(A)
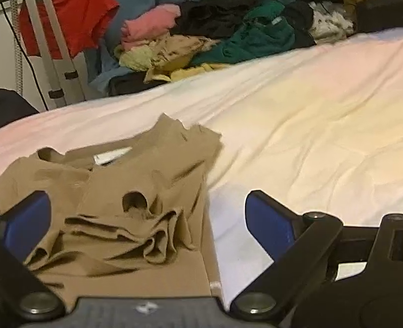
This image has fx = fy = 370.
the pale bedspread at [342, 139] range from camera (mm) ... 442
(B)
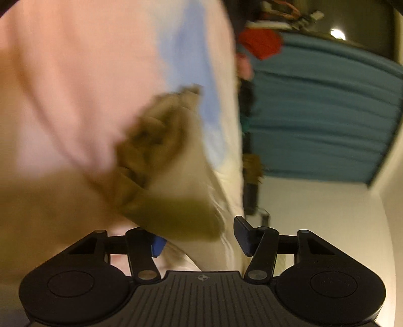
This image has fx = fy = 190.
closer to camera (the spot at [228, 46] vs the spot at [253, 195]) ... spot at [228, 46]
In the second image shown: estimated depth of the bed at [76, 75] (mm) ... 78
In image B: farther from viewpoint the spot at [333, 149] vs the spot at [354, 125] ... spot at [333, 149]
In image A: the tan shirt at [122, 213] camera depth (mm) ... 365
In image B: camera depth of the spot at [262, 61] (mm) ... 1266
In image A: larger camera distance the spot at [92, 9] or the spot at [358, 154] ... spot at [92, 9]
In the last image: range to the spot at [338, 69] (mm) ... 1086
